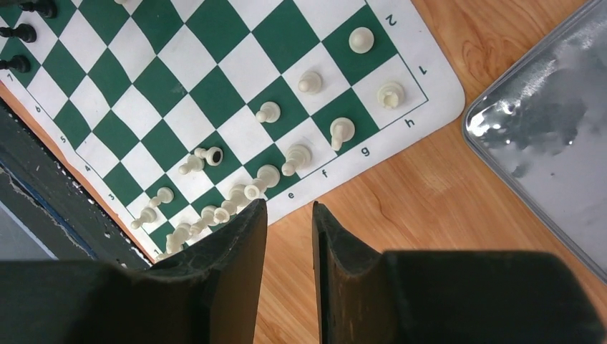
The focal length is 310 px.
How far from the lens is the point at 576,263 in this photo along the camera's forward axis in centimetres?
21.7

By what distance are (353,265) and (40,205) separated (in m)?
0.423

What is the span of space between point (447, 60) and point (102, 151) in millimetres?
312

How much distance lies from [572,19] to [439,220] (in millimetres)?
144

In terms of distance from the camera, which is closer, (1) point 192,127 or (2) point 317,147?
(2) point 317,147

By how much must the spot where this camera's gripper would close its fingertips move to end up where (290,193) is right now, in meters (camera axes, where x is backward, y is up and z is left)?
(-0.110, -0.001, 0.003)

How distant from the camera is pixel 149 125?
10.75 inches

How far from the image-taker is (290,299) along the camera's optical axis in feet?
0.998

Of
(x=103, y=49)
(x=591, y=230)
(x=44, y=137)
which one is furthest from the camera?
(x=44, y=137)

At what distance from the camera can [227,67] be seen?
23.5cm

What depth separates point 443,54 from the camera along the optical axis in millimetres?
193

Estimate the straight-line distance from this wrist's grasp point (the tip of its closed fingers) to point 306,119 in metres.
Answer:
0.101

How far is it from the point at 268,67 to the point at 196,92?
0.219ft

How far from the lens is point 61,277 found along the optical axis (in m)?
0.033

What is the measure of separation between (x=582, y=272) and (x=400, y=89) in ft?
0.610

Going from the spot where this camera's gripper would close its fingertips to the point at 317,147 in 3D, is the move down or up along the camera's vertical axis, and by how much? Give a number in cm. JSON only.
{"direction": "up", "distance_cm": 3.5}

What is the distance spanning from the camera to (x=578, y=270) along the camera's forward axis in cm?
21.8

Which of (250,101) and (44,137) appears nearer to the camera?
(250,101)

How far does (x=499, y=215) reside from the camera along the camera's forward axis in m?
0.220

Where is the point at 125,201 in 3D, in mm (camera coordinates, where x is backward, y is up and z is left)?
(-316, -32, 181)

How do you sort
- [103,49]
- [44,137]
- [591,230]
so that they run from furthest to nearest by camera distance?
[44,137]
[103,49]
[591,230]

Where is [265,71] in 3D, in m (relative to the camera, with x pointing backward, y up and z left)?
(-0.228, 0.073, 0.026)

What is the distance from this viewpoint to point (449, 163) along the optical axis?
217 millimetres

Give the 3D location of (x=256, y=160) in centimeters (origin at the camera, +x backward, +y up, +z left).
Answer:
(-25.6, 0.8, 3.7)

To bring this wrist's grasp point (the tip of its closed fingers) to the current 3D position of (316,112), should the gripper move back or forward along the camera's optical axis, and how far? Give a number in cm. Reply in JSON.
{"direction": "forward", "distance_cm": 7.9}

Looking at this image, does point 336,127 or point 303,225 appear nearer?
point 336,127

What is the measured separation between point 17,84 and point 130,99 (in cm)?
13.5
